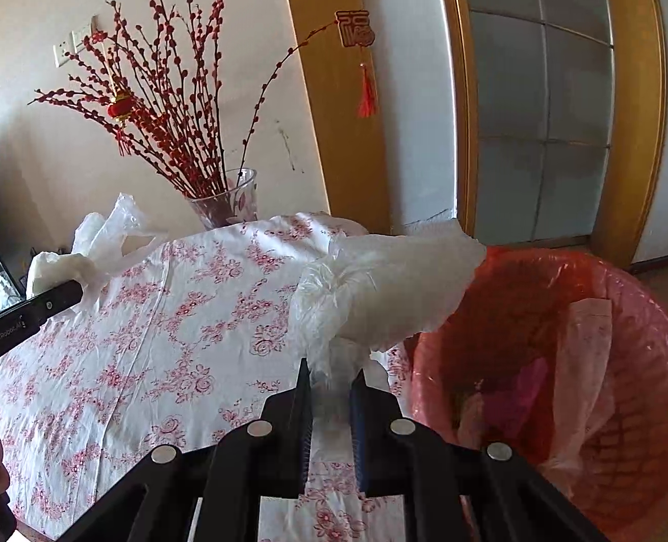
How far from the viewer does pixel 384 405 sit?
88 mm

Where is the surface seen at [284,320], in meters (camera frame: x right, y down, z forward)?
(-0.044, 0.044, 0.277)

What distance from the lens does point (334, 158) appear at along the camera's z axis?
0.746m

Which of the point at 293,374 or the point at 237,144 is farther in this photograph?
the point at 237,144

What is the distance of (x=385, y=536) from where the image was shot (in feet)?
0.415

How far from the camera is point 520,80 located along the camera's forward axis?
2.838ft

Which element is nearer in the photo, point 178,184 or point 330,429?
point 330,429

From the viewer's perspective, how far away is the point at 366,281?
11.8 centimetres

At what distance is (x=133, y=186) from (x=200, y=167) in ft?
1.541

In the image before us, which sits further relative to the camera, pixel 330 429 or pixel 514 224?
pixel 514 224

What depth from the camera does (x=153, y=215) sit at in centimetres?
82.2

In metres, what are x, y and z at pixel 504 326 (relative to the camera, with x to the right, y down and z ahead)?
(0.176, 0.055, 0.287)

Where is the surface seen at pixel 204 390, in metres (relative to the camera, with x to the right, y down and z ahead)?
(-0.104, 0.095, 0.224)

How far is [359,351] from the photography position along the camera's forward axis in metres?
0.111

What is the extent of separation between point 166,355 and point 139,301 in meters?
0.115

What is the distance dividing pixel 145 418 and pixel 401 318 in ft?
0.738

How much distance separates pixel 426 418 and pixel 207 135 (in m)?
0.519

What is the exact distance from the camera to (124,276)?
1.215 ft

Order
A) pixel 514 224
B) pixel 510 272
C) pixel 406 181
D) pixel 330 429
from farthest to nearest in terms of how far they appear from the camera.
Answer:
pixel 514 224 > pixel 406 181 > pixel 510 272 > pixel 330 429

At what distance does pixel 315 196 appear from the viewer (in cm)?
82.5

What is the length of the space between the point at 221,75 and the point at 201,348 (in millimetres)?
662

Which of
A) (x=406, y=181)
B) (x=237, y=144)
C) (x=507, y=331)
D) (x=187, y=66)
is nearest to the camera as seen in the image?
(x=507, y=331)

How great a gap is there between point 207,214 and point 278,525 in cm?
47.4
